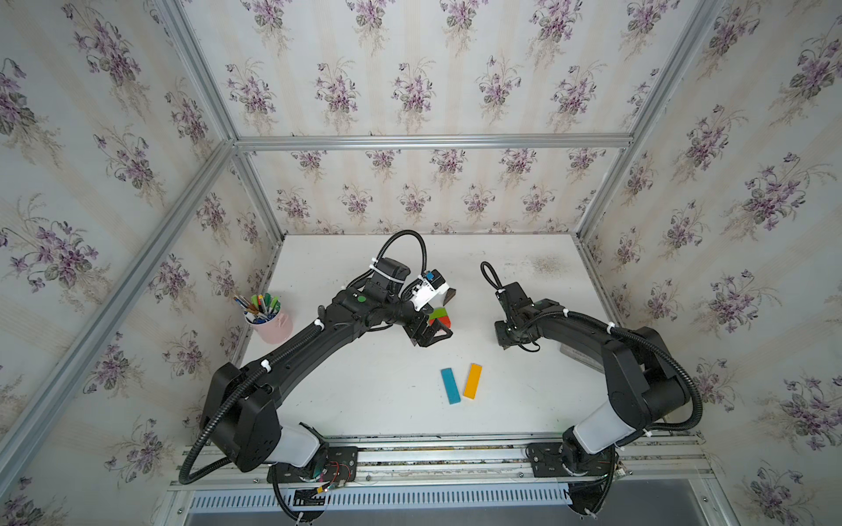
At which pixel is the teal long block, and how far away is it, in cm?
(447, 375), 87.2 cm
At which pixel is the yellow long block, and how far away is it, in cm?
(474, 374), 88.6 cm
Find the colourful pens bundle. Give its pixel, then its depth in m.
(262, 307), 0.901 m
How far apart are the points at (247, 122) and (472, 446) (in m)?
1.067
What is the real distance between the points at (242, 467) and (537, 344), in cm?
61.4
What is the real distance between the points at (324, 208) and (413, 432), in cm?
80.0
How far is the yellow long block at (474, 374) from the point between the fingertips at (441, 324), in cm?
22.6
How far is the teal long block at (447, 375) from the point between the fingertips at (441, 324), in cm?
19.6
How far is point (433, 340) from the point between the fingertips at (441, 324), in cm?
7.8
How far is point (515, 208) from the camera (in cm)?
119.2
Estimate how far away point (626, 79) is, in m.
0.861
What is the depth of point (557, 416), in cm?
82.7
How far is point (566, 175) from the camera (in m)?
1.088
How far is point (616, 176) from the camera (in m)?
1.052
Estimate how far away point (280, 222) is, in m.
1.204
